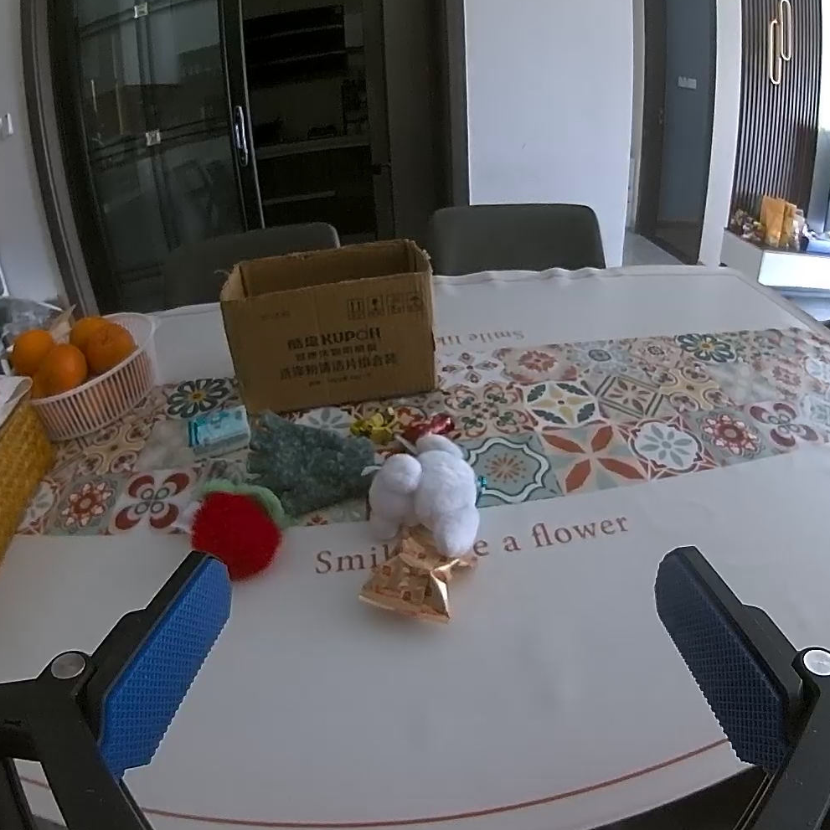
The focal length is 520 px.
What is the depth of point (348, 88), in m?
1.613
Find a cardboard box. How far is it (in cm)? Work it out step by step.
Pixel: (334, 339)
Edge pixels: (228, 342), (433, 313)
Span in pixels = √((433 − 228)² + (342 − 313)²) = 207 px
Physical span ≈ 22.7 cm
Distance = focal length × physical span / span in pixels = 520 × 22.7 / 207 = 57.0 cm
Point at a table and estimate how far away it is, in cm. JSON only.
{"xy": [518, 708], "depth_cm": 30.0}
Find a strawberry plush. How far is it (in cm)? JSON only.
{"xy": [235, 532], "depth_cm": 38.0}
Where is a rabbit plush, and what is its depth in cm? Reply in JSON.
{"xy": [430, 494], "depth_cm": 40.6}
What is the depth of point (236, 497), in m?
0.401
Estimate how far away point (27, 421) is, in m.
0.477
